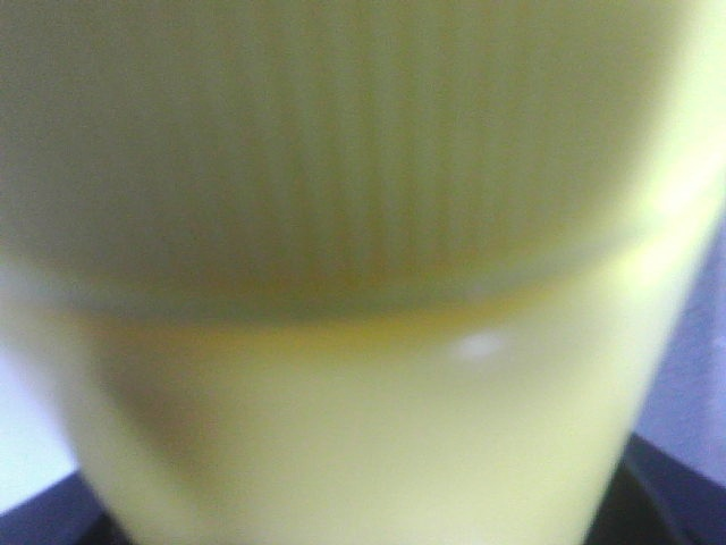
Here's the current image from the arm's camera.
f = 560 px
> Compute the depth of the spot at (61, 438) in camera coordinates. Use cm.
~12.6 centimetres
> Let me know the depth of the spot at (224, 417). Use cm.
~8.4 centimetres
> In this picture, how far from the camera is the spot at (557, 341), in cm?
~14.9 centimetres
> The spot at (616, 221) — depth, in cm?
~18.2 centimetres
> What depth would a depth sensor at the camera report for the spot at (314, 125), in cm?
~12.4 centimetres
